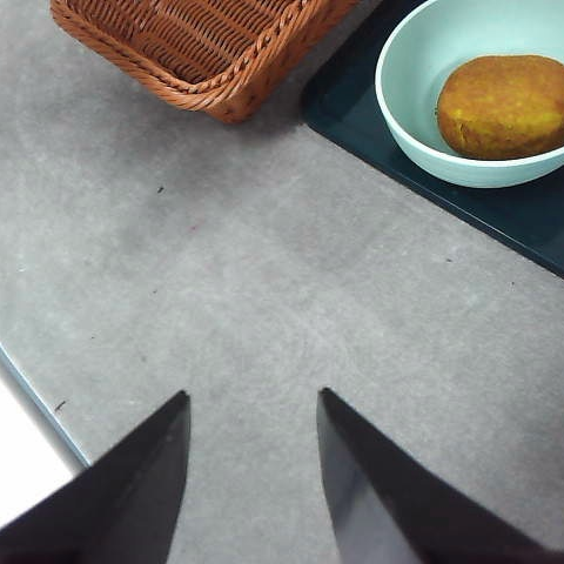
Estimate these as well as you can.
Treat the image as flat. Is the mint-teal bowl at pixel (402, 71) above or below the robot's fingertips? The mint-teal bowl at pixel (402, 71) appears above the robot's fingertips in the image.
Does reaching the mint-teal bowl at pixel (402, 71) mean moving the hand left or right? My answer: right.
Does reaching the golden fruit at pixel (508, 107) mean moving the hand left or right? My answer: right.
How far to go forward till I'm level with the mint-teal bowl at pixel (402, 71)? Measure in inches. Something like 8.5 in.
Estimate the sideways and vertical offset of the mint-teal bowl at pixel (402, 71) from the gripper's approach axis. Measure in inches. It's 3.3 in to the right and 2.9 in up in the gripper's frame.
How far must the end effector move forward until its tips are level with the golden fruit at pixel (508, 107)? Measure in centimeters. 17.6 cm.
